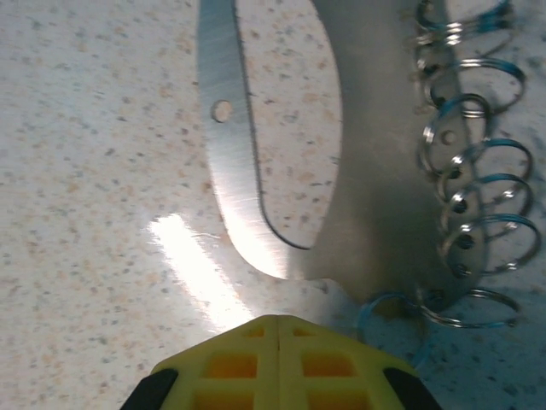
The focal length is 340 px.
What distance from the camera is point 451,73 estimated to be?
0.322 ft

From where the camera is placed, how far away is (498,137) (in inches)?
3.73

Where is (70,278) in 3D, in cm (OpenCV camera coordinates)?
(-8.7, 3.0, 14.1)

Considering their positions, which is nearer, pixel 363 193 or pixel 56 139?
pixel 363 193

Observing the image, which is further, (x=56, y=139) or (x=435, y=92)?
(x=56, y=139)

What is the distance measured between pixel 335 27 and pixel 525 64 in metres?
0.056

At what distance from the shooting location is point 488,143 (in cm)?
9.5

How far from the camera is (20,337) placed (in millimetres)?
149

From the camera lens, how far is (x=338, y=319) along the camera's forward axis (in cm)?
10.8

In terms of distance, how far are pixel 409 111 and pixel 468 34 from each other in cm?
2.7

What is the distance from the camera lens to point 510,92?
9.4 cm

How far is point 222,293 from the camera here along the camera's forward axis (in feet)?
0.393

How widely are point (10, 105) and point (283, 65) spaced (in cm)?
13.1

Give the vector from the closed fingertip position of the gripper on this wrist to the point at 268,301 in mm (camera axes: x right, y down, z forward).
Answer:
(-3, -3, 22)

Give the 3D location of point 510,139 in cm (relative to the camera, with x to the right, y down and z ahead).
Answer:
(6.7, -1.9, 9.4)

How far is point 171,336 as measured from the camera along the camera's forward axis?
126 millimetres

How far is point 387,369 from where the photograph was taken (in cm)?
6.2

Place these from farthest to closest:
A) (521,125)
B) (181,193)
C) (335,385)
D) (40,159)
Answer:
(40,159) → (181,193) → (521,125) → (335,385)

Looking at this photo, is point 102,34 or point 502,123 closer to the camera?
point 502,123

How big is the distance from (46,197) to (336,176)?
126 mm

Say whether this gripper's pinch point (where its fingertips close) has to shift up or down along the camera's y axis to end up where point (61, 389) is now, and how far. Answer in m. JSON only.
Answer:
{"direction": "down", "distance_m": 0.043}

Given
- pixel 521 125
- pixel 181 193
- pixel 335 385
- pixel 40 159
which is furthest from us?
pixel 40 159

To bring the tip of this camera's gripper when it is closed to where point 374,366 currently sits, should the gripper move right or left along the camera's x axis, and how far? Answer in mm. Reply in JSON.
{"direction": "right", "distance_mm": 18}

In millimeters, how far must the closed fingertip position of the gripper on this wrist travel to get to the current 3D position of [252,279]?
27

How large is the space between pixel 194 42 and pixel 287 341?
0.110 metres

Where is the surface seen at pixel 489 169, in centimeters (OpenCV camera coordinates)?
(6.2, -1.1, 9.5)

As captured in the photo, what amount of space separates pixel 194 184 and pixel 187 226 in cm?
1.6
